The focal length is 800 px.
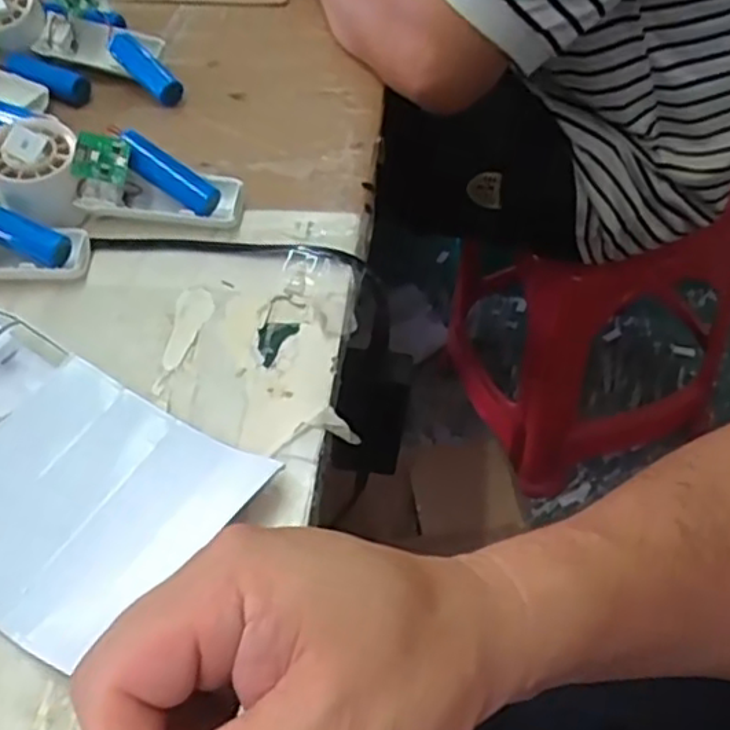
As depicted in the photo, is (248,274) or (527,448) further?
(527,448)

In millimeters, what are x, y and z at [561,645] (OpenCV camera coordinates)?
(61, 87, 246)

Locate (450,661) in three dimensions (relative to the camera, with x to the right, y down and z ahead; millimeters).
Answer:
(23, 82, 218)

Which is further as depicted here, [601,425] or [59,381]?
[601,425]

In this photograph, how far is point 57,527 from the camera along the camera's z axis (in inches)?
15.23

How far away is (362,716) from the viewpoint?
0.197 meters

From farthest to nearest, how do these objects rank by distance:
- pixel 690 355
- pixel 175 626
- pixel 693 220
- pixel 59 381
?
1. pixel 690 355
2. pixel 693 220
3. pixel 59 381
4. pixel 175 626

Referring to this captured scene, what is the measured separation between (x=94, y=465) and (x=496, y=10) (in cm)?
39.3

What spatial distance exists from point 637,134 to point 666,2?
13.1 centimetres

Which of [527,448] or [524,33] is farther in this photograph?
[527,448]

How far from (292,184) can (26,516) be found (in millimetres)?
285

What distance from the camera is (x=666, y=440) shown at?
3.805 feet

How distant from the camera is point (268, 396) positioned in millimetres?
434

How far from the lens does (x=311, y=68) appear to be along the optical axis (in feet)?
2.142

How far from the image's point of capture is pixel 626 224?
31.68 inches

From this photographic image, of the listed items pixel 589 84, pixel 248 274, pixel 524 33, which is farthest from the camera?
pixel 589 84

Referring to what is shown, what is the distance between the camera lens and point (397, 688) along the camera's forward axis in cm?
20.4

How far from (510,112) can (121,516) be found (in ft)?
1.792

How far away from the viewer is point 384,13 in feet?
2.016

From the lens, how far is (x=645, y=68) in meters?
0.697

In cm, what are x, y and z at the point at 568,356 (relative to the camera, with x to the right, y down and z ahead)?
(26.0, -1.0, 101.5)

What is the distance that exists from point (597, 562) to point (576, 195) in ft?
1.943

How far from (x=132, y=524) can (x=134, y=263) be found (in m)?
0.194
